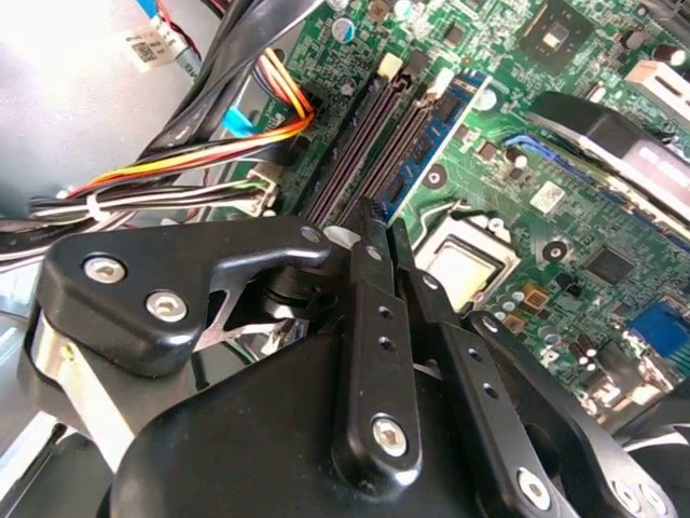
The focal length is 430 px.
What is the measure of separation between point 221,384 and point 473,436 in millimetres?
44

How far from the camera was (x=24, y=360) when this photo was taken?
3.18 inches

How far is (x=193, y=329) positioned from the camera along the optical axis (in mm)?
70

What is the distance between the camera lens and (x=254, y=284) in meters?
0.111

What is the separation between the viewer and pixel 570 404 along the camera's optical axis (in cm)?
9.9

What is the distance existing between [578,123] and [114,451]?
0.138 metres

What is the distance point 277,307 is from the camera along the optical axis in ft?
0.364

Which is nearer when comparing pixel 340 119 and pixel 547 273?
pixel 340 119

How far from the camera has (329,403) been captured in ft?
0.242

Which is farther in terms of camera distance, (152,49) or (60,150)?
(60,150)

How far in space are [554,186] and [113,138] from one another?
0.693ft

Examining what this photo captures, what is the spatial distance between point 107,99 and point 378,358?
190 millimetres

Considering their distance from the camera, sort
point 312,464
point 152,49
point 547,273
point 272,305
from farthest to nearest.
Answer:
1. point 547,273
2. point 152,49
3. point 272,305
4. point 312,464

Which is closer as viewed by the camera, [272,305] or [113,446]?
[113,446]

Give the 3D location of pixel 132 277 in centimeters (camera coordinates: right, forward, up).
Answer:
(-3.6, 7.3, -0.4)

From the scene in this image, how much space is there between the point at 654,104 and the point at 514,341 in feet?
0.439

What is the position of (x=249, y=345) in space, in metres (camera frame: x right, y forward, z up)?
(-0.051, 0.233, -0.049)

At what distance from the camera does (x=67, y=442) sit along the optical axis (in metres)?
0.197

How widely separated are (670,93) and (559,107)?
0.216ft

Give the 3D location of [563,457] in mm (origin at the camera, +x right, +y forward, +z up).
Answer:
(47, 90, -43)

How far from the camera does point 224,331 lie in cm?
10.0

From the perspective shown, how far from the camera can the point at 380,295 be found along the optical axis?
99 millimetres

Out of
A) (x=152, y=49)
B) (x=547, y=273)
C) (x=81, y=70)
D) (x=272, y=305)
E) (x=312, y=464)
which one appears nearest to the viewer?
(x=312, y=464)
